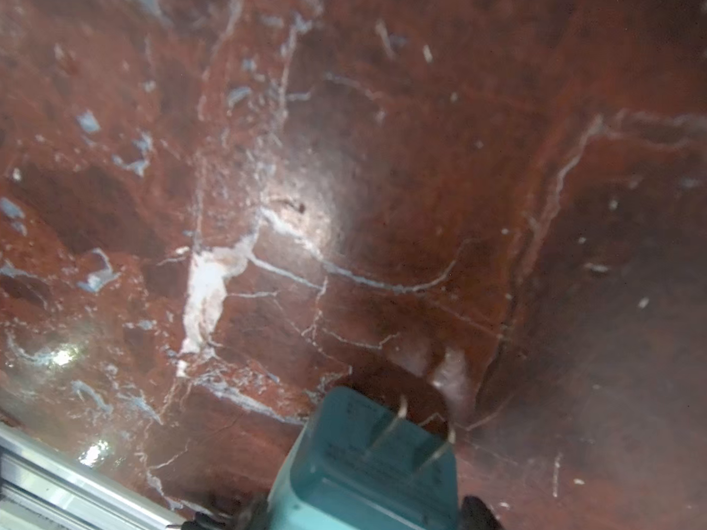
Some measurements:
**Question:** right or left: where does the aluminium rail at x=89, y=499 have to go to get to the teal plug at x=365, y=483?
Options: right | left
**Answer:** right

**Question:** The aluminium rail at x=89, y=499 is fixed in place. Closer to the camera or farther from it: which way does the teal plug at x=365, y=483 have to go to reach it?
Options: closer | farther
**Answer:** farther

